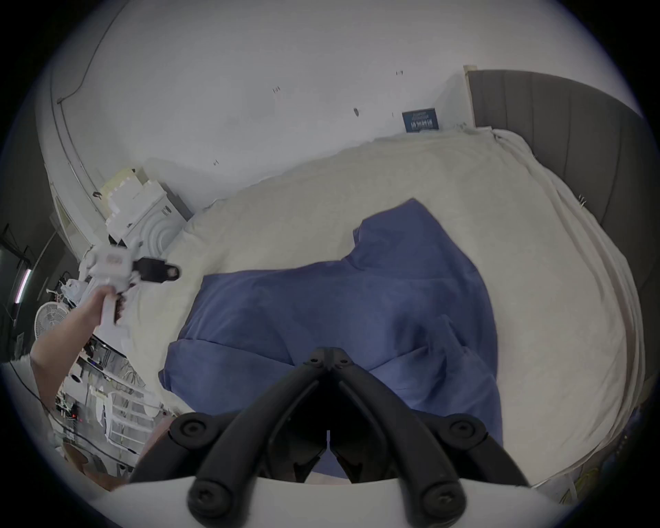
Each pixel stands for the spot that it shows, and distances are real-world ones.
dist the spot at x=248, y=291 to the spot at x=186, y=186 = 153.5 cm
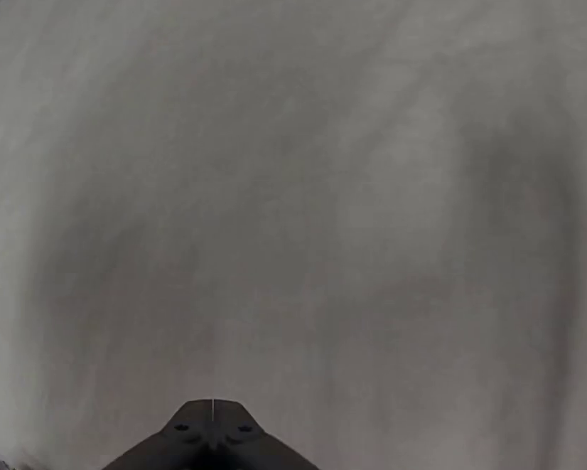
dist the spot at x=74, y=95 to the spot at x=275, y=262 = 29.1 cm
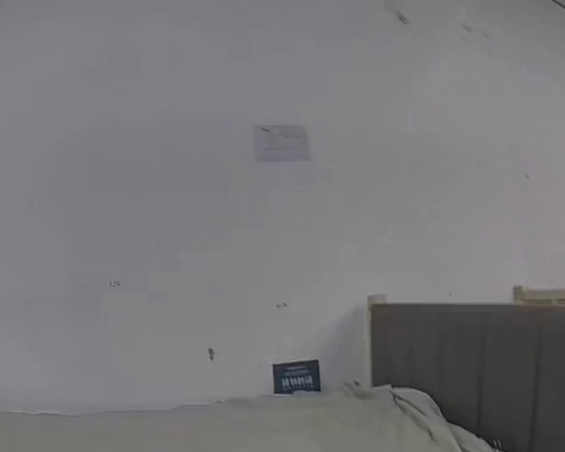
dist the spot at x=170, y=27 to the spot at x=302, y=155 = 84.7 cm
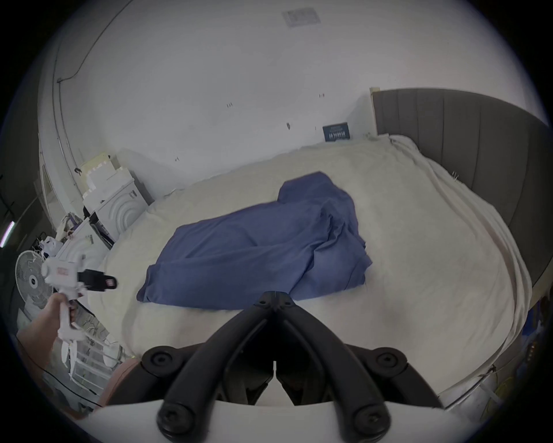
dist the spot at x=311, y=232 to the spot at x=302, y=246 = 4.2 cm
